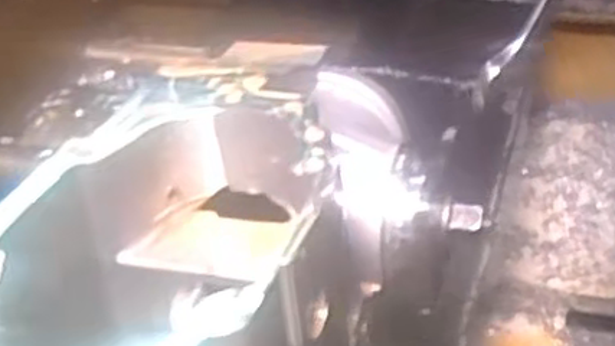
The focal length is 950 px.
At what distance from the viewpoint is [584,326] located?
5.580 feet

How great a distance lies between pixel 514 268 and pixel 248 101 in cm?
129.5

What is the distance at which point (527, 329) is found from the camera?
5.347 ft

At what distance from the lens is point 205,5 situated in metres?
1.88

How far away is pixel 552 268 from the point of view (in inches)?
66.98

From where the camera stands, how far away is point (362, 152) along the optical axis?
53.3 cm

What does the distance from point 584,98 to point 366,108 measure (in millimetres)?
1381

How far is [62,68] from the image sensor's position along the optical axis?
604 millimetres

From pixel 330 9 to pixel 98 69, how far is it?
106.3 centimetres

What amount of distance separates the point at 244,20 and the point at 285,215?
1.18 metres

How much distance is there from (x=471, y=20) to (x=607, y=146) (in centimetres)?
44.7

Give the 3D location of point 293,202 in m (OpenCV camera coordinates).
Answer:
(-0.007, 0.015, 0.505)

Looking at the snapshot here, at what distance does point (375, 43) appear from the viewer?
160.7cm

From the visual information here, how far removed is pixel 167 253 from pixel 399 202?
0.422 feet

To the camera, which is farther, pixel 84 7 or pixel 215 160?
pixel 84 7

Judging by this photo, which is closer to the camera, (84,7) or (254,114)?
(254,114)

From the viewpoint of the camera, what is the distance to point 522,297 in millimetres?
1672

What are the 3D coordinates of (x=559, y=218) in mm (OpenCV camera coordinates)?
(471, 87, 1757)

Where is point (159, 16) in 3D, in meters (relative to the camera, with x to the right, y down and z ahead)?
(-0.283, -0.302, 1.867)

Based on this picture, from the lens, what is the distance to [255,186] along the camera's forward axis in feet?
1.70
